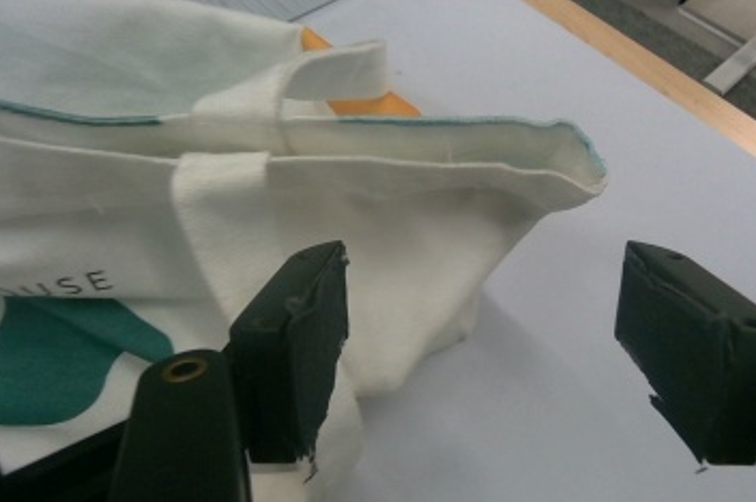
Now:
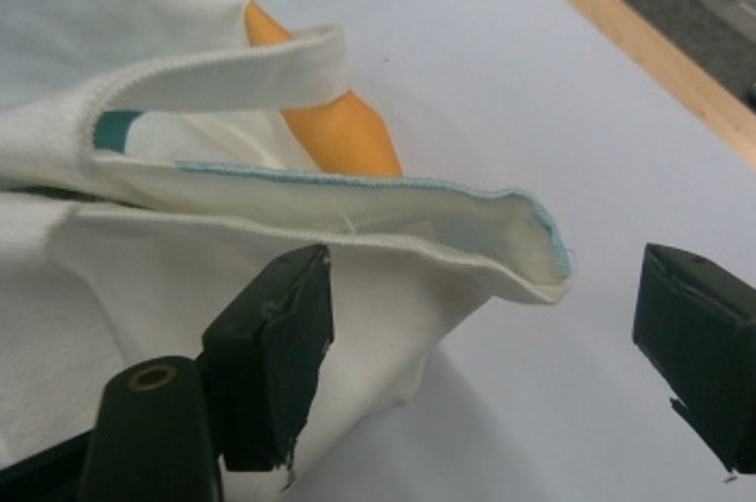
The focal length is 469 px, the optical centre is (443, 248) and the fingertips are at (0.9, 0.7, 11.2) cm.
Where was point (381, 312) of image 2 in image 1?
[459, 235]
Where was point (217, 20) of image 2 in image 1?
[277, 43]
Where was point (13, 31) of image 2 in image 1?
[111, 68]
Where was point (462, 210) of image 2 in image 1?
[520, 143]
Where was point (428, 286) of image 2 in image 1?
[494, 211]
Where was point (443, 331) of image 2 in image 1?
[503, 253]
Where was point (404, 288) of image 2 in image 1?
[476, 213]
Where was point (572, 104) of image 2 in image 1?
[560, 92]
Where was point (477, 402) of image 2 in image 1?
[524, 331]
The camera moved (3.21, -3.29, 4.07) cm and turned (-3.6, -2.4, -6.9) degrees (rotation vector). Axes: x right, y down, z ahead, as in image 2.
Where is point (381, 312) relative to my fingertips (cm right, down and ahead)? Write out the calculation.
Match in image 1: (459, 235)
Lens distortion: small
Corrected for the turn = (459, 235) rotated by (3.6, 2.4, 6.9) degrees = (482, 209)
Disparity in y = 209 - 312 = -103 px
Pixels from centre = 209 - 248 = -39 px
Depth = (focal length * move down - pixels from centre * move ahead) / disparity = (469 * (-3.29) - (-39) * 4.07) / (-103) = (-1543.01 - (-158.73)) / (-103) = -1384.28 / (-103) = 13.4 cm
Right of the camera = (x - centre x) * depth / focal length = (381 - 443) * 13.4 / 469 = -1.8 cm
Down from the camera = (y - centre y) * depth / focal length = (312 - 248) * 13.4 / 469 = 1.8 cm
Offset = (right, down, depth) - fingertips = (-1.8, 1.8, 13.4) - (0.9, 0.7, 11.2) = (-2.7, 1.1, 2.2) cm
Between the fingers? no
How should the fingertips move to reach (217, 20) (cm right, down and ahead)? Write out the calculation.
Match in image 1: (277, 43)
Lens distortion: small
Corrected for the turn = (277, 43) rotated by (3.6, 2.4, 6.9) degrees = (322, -8)
Disparity in x = 322 - 217 = 105 px
Pixels from centre = 322 - 443 = -121 px
Depth = (focal length * move right - pixels from centre * move ahead) / disparity = (469 * 3.21 - (-121) * 4.07) / 105 = (1505.49 - (-492.47)) / 105 = 1997.96 / 105 = 19.0 cm
Right of the camera ≈ -9.3 cm
Down from the camera ≈ -9.4 cm
Offset = (right, down, depth) - fingertips = (-9.3, -9.4, 19.0) - (0.9, 0.7, 11.2) = (-10.2, -10.1, 7.8) cm
Between the fingers? no
